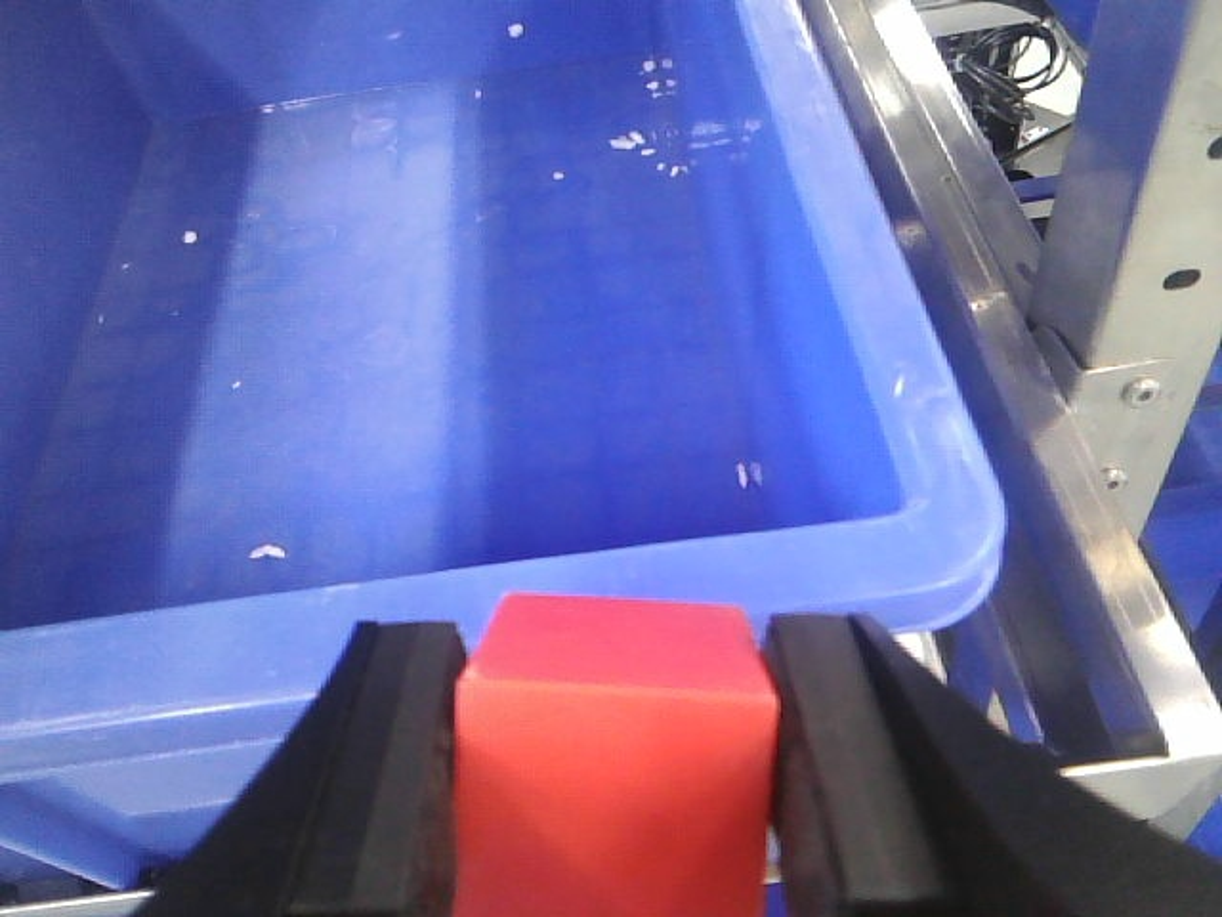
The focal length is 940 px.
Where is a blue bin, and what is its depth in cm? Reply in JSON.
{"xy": [417, 306], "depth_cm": 46.1}
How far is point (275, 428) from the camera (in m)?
0.424
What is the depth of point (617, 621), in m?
0.115
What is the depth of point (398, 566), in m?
0.374
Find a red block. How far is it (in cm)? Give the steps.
Position in the image: (617, 721)
Endpoints: (458, 756), (771, 758)
Apparent size = √((771 − 458)² + (758 − 756)²) = 313 px
True size ≈ 3.2 cm
Depth = focal length × true size ÷ apparent size = 940 × 3.2 ÷ 313 = 9.6 cm
